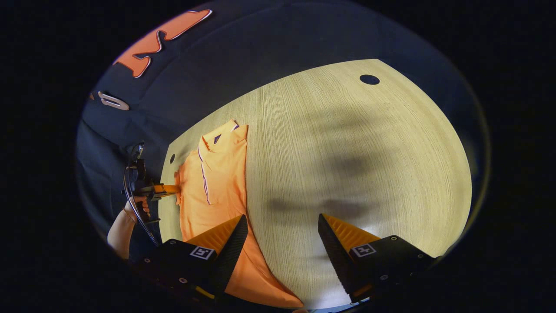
> ok so the spot at (220, 66) and the spot at (316, 248), which one is further away from the camera in this shot
Reply in plain English.
It's the spot at (220, 66).
> checking depth order, the spot at (232, 197) or the table seen at (347, 174) nearer the camera? Reply in plain English.
The nearer one is the table seen at (347, 174).
